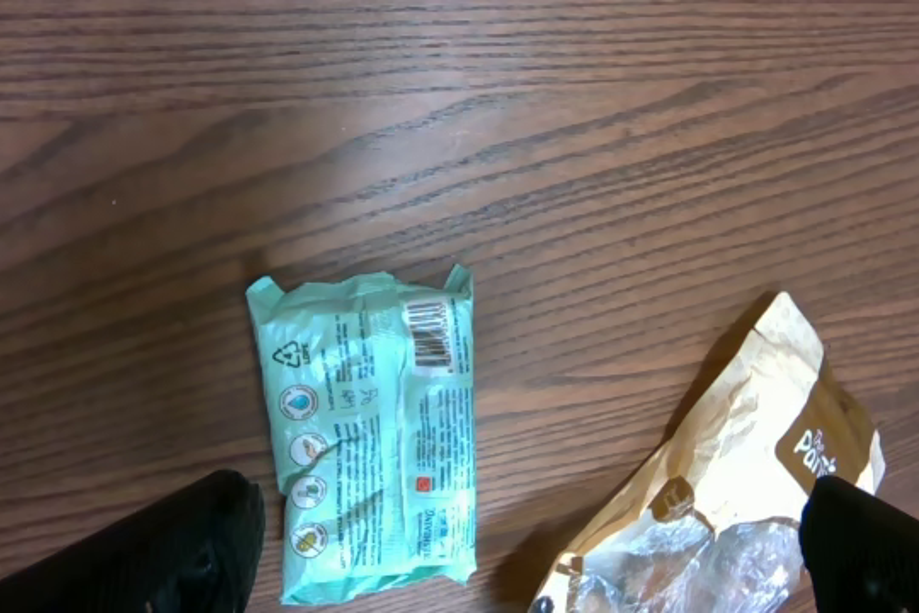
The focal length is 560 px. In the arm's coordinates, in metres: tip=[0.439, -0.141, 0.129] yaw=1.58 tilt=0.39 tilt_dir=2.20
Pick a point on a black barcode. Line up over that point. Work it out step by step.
Black barcode: pixel (428, 314)
Spot straight below the gripper: (417, 333)
Error right in the picture: about 0.005 m
Error up in the picture: about 0.007 m
Picture right, in the arm's axes = (cos(yaw), sin(yaw)) = (cos(1.58), sin(1.58)) = (-0.009, 1.000)
Picture up, in the arm's axes = (-sin(yaw), cos(yaw)) = (-1.000, -0.009)
Move = error right * picture right + error up * picture up = 0.005 * (-0.009, 1.000) + 0.007 * (-1.000, -0.009) = (-0.007, 0.005) m
Goal = tip + move = (0.439, -0.141) + (-0.007, 0.005) = (0.432, -0.136) m
Distance to move = sqrt((-0.007)^2 + 0.005^2) = 0.009 m
Lined up before the move (within 0.02 m)? 0.009 < 0.02, so yes
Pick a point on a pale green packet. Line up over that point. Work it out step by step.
Pale green packet: pixel (365, 339)
Spot straight below the gripper: (417, 333)
Error right in the picture: about -0.018 m
Error up in the picture: about 0.000 m
Picture right, in the arm's axes = (cos(yaw), sin(yaw)) = (cos(1.58), sin(1.58)) = (-0.009, 1.000)
Picture up, in the arm's axes = (-sin(yaw), cos(yaw)) = (-1.000, -0.009)
Move = error right * picture right + error up * picture up = -0.018 * (-0.009, 1.000) + 0.000 * (-1.000, -0.009) = (0.000, -0.018) m
Goal = tip + move = (0.439, -0.141) + (0.000, -0.018) = (0.439, -0.159) m
Distance to move = sqrt(0.000^2 + (-0.018)^2) = 0.018 m
Lined up before the move (within 0.02 m)? 0.018 < 0.02, so yes
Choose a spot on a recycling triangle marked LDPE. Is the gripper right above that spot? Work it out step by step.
Recycling triangle marked LDPE: pixel (288, 355)
Spot straight below the gripper: (417, 333)
Error right in the picture: about -0.043 m
Error up in the picture: about -0.004 m
Picture right, in the arm's axes = (cos(yaw), sin(yaw)) = (cos(1.58), sin(1.58)) = (-0.009, 1.000)
Picture up, in the arm's axes = (-sin(yaw), cos(yaw)) = (-1.000, -0.009)
Move = error right * picture right + error up * picture up = -0.043 * (-0.009, 1.000) + (-0.004) * (-1.000, -0.009) = (0.004, -0.043) m
Goal = tip + move = (0.439, -0.141) + (0.004, -0.043) = (0.443, -0.184) m
Distance to move = sqrt(0.004^2 + (-0.043)^2) = 0.043 m
Lined up (within 0.02 m)? 0.043 >= 0.02, so no
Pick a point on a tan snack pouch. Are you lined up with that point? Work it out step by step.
Tan snack pouch: pixel (684, 550)
Spot straight below the gripper: (417, 333)
Error right in the picture: about 0.121 m
Error up in the picture: about -0.116 m
Picture right, in the arm's axes = (cos(yaw), sin(yaw)) = (cos(1.58), sin(1.58)) = (-0.009, 1.000)
Picture up, in the arm's axes = (-sin(yaw), cos(yaw)) = (-1.000, -0.009)
Move = error right * picture right + error up * picture up = 0.121 * (-0.009, 1.000) + (-0.116) * (-1.000, -0.009) = (0.115, 0.122) m
Goal = tip + move = (0.439, -0.141) + (0.115, 0.122) = (0.554, -0.019) m
Distance to move = sqrt(0.115^2 + 0.122^2) = 0.168 m
Lined up (within 0.02 m)? 0.168 >= 0.02, so no
